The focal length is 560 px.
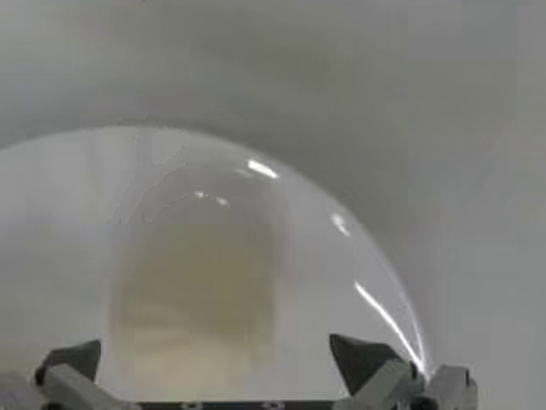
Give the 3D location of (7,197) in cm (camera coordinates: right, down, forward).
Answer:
(-11.1, -0.3, 22.3)

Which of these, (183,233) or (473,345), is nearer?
(183,233)

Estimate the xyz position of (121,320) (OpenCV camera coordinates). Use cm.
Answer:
(-7.1, 5.4, 25.7)

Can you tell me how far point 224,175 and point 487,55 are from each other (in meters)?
0.18

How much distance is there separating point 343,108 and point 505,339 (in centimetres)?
16.6

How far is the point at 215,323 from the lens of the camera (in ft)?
0.90

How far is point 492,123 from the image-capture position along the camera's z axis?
34.2 cm

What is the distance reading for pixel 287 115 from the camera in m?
0.30

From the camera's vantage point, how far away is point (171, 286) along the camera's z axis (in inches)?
10.40

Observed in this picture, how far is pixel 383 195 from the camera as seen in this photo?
316 mm

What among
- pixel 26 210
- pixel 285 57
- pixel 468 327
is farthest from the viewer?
pixel 468 327

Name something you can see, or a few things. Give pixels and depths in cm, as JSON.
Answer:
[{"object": "pale bun", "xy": [198, 294], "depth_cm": 26.9}]

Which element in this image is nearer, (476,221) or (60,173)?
(60,173)

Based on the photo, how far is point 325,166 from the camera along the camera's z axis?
304 millimetres

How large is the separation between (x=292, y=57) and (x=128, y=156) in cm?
10.7

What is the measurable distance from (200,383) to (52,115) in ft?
0.48

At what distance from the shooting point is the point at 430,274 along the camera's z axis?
1.074 ft

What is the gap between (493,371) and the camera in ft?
1.12
